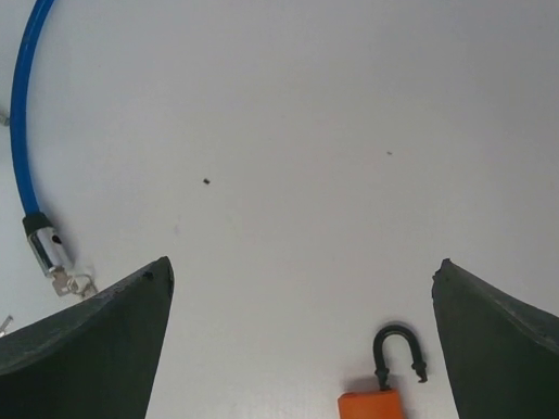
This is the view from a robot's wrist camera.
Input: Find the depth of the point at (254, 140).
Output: 0.371 meters.
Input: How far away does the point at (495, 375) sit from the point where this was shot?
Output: 0.097 meters.
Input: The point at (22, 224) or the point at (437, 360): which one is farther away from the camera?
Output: The point at (22, 224).
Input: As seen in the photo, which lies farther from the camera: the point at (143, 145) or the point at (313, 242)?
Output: The point at (143, 145).
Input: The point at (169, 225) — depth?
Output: 0.397 meters.
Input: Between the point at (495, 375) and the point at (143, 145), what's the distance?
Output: 0.366 meters.
